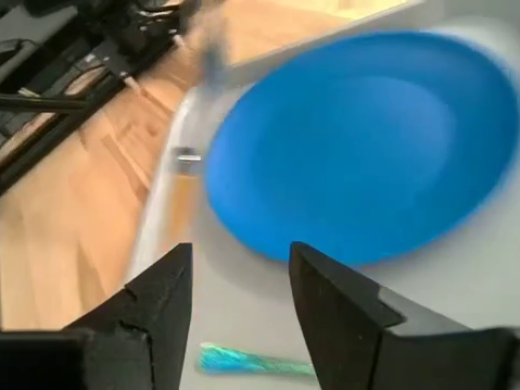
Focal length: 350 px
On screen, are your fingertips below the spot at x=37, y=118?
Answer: Yes.
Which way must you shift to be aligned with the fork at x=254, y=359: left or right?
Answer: My answer: right.
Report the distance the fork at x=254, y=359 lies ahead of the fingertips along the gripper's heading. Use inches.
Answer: Estimated 3.5 in.
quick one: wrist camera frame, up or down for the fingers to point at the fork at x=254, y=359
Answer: Shift down.
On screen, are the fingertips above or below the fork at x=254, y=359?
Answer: In the image, the fingertips are above the fork at x=254, y=359.
